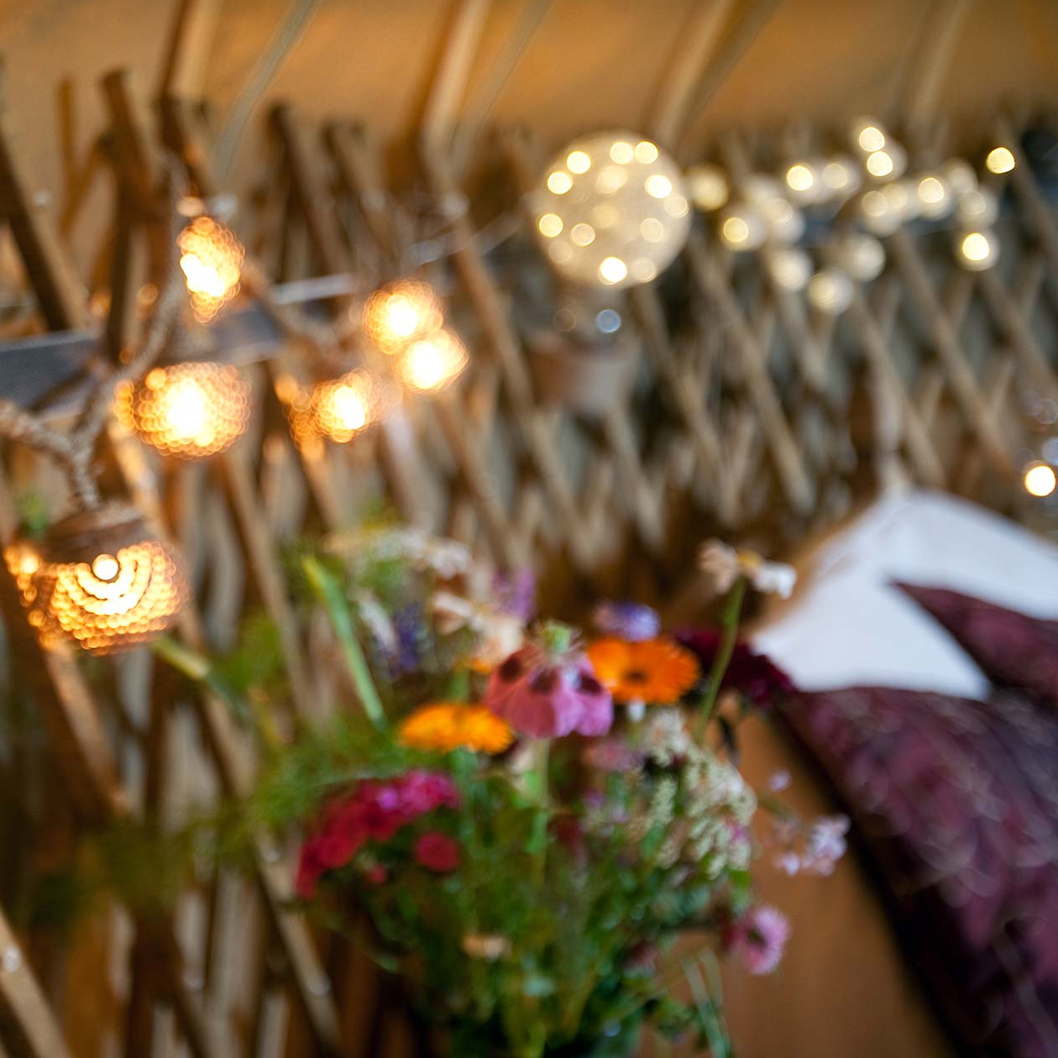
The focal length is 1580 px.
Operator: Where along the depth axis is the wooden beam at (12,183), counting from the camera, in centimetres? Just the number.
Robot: 88.7
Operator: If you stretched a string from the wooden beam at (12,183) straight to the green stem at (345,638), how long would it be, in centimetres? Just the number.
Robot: 31.6
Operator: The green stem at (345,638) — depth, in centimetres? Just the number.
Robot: 87.1
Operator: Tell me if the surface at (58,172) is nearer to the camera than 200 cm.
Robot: yes
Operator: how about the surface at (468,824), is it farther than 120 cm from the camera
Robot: no
